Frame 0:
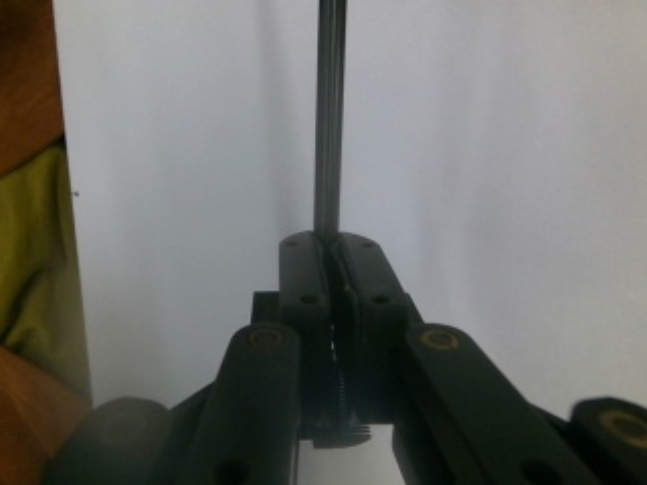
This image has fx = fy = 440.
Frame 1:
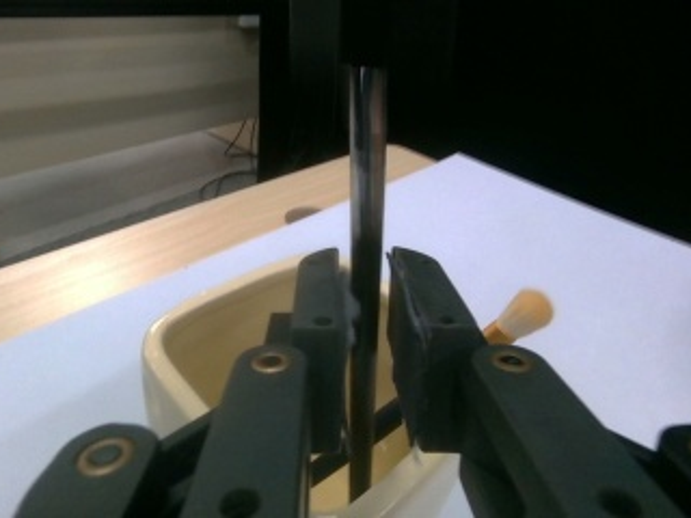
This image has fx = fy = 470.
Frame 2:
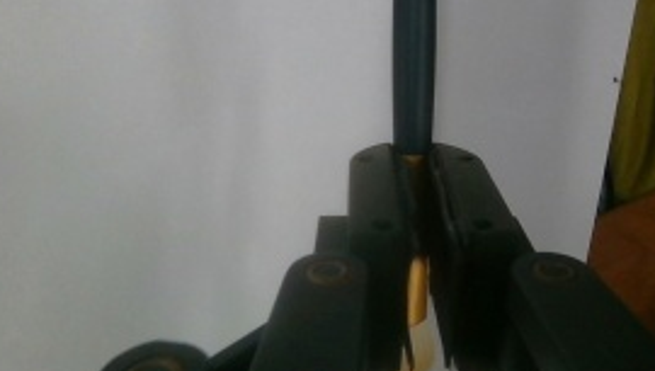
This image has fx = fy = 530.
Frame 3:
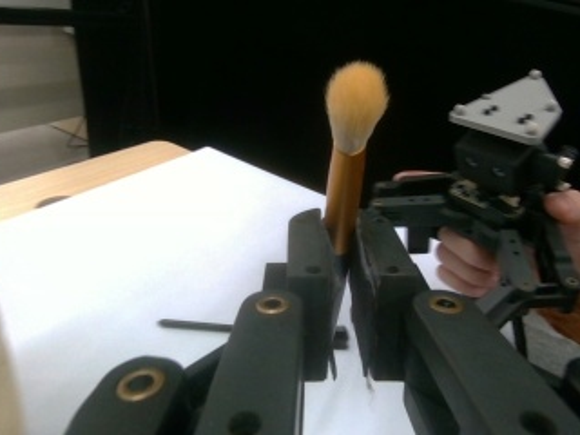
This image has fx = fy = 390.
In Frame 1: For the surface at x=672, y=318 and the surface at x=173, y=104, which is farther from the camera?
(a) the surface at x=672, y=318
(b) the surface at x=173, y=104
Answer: (b)
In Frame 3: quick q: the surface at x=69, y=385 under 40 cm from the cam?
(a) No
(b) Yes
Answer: (b)
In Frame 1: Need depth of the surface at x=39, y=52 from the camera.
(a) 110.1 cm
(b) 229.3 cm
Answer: (a)
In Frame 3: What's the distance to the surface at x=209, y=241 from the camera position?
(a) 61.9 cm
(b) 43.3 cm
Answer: (b)
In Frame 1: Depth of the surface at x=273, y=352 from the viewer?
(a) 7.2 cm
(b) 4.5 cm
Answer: (a)
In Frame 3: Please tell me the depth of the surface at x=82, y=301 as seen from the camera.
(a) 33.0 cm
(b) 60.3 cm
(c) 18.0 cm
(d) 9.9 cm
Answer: (a)
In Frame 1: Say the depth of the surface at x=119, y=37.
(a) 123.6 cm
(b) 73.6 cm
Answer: (a)
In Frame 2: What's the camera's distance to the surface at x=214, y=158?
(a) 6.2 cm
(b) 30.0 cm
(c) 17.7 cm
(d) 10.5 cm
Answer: (c)
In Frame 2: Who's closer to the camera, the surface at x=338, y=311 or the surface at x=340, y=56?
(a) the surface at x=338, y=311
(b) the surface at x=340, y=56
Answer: (a)
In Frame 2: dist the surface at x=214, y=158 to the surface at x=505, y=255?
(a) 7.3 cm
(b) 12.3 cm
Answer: (b)
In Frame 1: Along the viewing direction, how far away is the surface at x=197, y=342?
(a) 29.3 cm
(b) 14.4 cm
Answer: (b)
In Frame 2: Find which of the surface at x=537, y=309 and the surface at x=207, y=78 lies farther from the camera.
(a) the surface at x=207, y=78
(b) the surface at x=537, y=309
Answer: (a)
